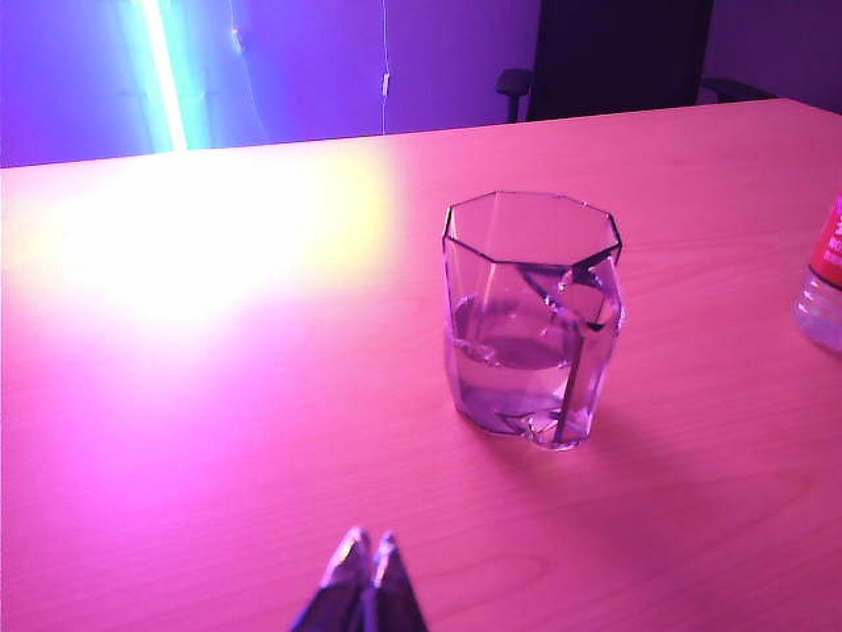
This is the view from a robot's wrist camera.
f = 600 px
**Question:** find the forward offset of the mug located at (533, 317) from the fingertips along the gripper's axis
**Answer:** The mug located at (533, 317): 14.8 centimetres.

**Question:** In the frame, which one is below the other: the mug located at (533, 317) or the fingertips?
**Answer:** The fingertips appear below the mug located at (533, 317) in the frame.

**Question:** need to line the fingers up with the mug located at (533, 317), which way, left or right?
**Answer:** Right, no doubt.

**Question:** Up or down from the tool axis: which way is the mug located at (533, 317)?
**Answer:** Shift down.

